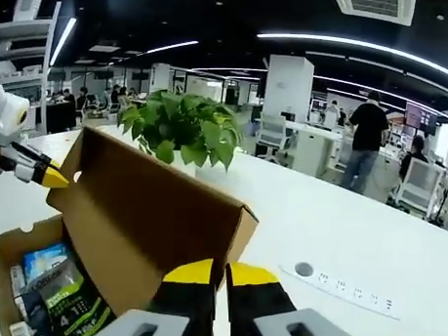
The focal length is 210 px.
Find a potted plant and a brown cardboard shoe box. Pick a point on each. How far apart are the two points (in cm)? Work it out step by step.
Potted plant: pixel (194, 125), depth ≈ 54.3 cm
Brown cardboard shoe box: pixel (120, 219), depth ≈ 20.1 cm
Gap in the image plane ≈ 18.0 cm
Depth gap = 54.3 - 20.1 = 34.2 cm
Distance = √(gap in the image plane² + depth gap²) = √(18.0² + 34.2²) = 38.6 cm
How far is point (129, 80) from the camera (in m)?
5.653
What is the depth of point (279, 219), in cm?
52.7
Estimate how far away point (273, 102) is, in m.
5.269
